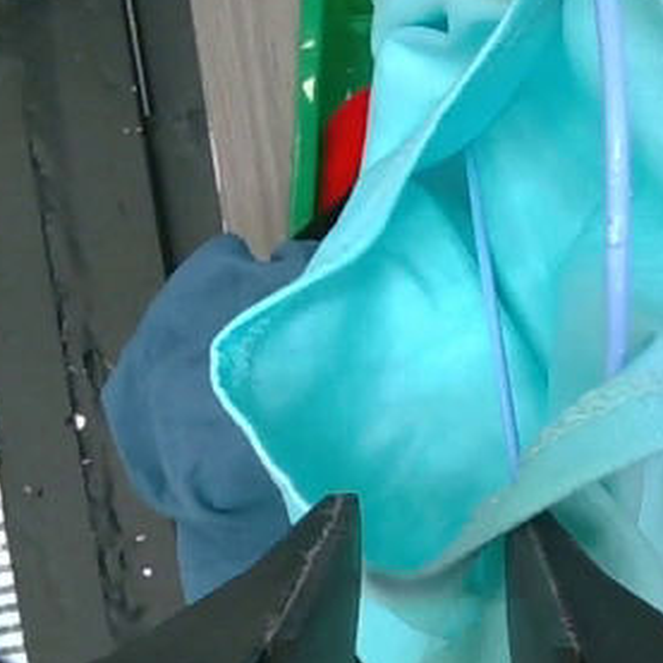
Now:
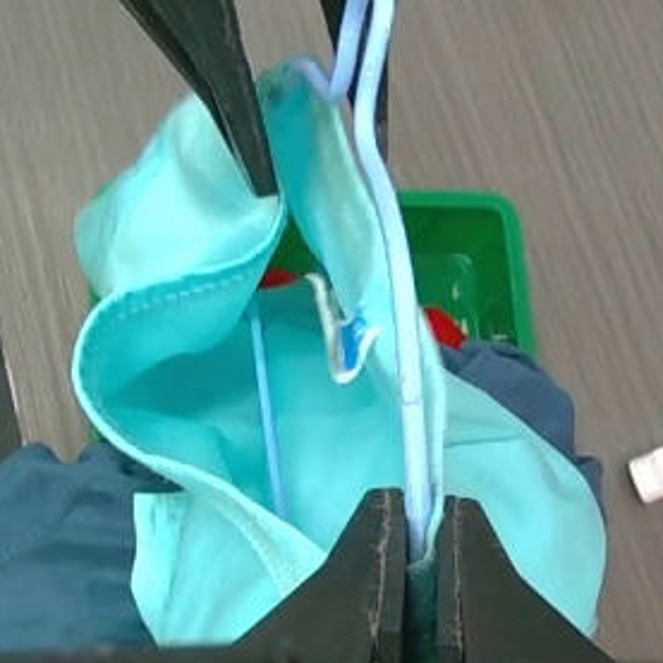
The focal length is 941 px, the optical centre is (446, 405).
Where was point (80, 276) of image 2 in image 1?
[290, 47]
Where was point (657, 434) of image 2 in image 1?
out of view
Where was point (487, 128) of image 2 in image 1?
out of view
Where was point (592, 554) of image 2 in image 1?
out of view
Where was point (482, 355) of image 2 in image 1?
out of view
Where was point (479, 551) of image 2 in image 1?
on the gripper
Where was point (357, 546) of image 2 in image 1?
on the gripper
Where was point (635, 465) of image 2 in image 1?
out of view
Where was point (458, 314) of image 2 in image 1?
out of view
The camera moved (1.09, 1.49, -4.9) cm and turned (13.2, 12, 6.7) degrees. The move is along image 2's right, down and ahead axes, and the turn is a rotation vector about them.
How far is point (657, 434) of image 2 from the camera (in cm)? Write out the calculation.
Same point in image 1: out of view, so can't triangulate
Depth ≈ 62.3 cm
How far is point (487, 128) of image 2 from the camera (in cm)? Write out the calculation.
Same point in image 1: out of view, so can't triangulate
Depth ≈ 65.5 cm
